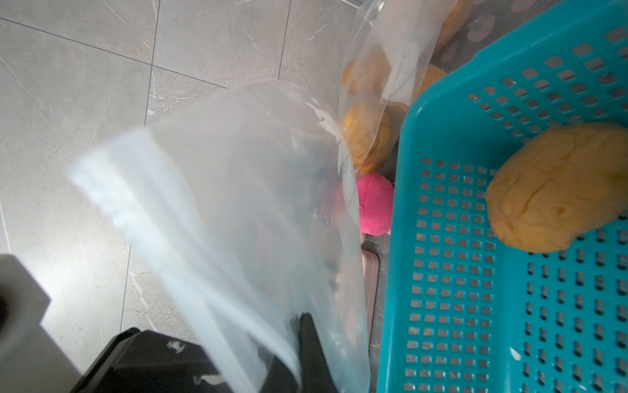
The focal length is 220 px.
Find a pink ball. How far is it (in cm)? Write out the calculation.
Location: (373, 203)
Edge pixels: (374, 173), (379, 235)
Span in the image = √((379 − 374)² + (235 − 173)²) = 62 px
True span ≈ 8.8 cm
Depth = focal length × true span / span in the image = 220 × 8.8 / 62 = 31.2 cm
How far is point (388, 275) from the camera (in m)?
0.19
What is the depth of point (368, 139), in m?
0.32
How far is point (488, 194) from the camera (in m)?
0.19
